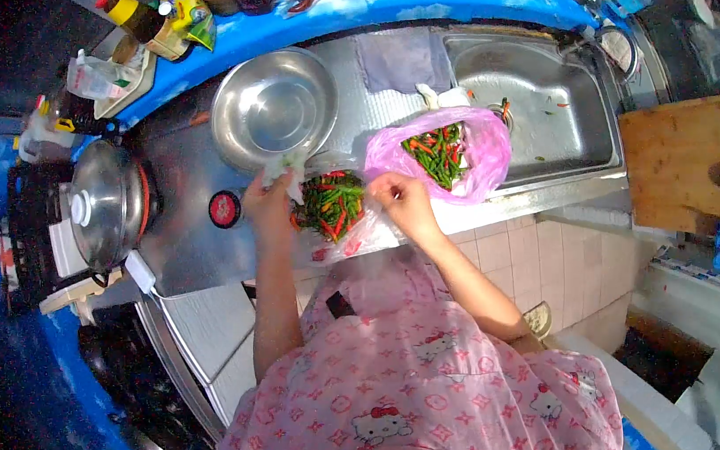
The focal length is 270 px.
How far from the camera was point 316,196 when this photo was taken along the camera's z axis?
54.2cm

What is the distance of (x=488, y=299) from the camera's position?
339mm

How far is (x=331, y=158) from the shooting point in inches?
21.16

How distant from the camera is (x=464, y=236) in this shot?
1.358 metres

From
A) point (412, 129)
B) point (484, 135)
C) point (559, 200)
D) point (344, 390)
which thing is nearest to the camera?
point (344, 390)

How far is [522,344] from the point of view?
29.8cm

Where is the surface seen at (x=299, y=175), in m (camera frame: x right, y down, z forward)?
(-0.078, -0.065, 0.340)

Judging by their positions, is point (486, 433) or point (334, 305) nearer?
point (486, 433)

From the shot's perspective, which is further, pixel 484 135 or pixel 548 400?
pixel 484 135

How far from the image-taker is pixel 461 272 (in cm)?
35.1

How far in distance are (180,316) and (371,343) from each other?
2.832ft

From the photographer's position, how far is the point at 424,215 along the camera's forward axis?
0.360 meters

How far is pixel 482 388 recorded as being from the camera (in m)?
0.202

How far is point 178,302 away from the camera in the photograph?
821 mm

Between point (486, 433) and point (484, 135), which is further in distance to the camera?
point (484, 135)

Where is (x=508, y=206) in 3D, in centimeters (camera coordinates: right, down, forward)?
(34.3, -4.9, 56.0)

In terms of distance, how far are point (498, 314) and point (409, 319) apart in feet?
0.425

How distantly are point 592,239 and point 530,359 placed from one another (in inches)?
67.78

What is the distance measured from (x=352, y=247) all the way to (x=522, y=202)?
0.413m

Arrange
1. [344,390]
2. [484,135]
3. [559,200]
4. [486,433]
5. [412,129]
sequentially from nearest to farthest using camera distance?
[486,433], [344,390], [412,129], [484,135], [559,200]

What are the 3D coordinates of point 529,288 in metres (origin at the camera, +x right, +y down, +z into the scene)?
(1.051, 0.385, 1.408)

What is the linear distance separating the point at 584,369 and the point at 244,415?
38.9 cm

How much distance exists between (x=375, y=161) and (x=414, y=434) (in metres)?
0.392
